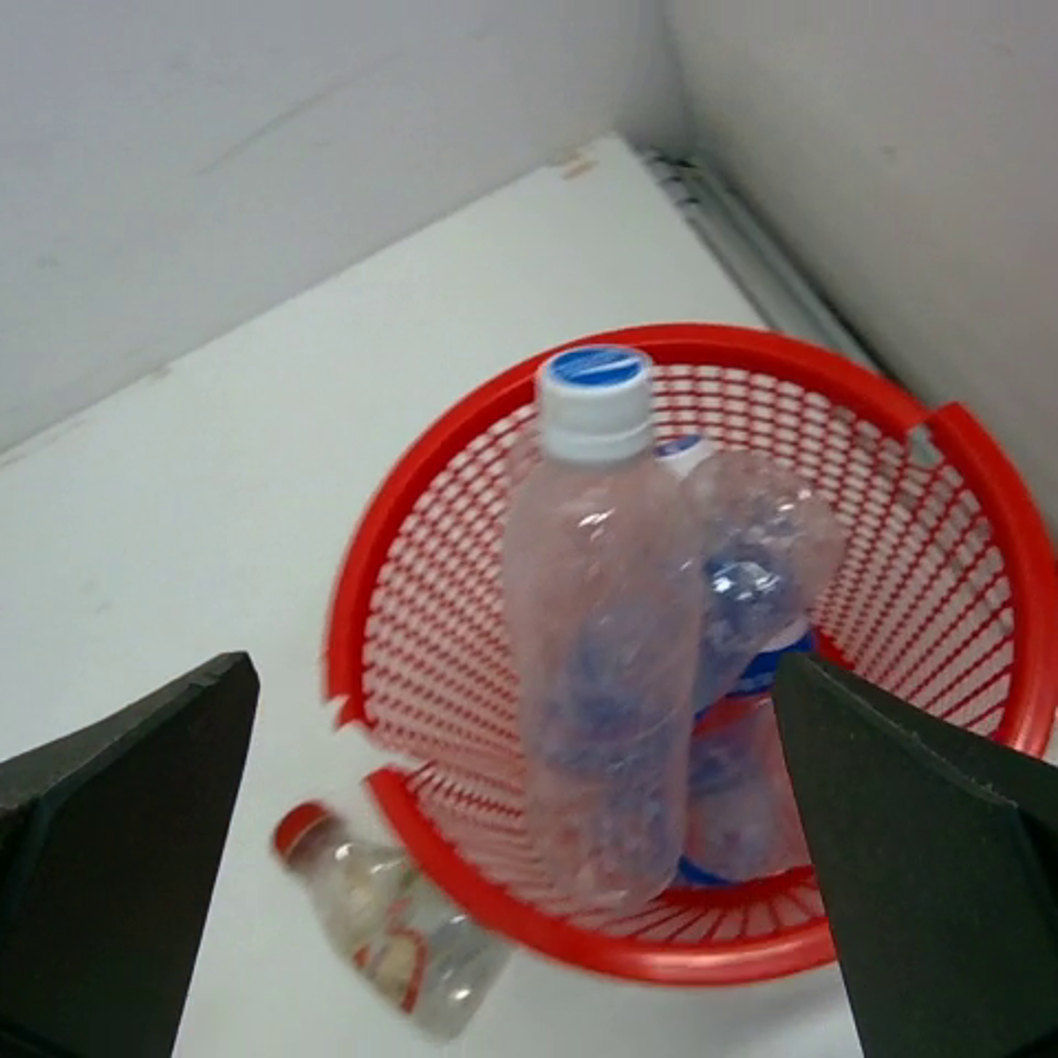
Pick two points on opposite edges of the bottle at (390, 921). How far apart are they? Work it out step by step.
Real span ~ 15.0 cm
Edges: (280, 821), (479, 1002)
Span in the image = sqrt((479 - 280)**2 + (1002 - 821)**2) = 269 px
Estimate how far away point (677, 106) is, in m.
0.718
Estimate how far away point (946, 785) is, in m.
0.088
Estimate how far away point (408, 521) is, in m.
0.370
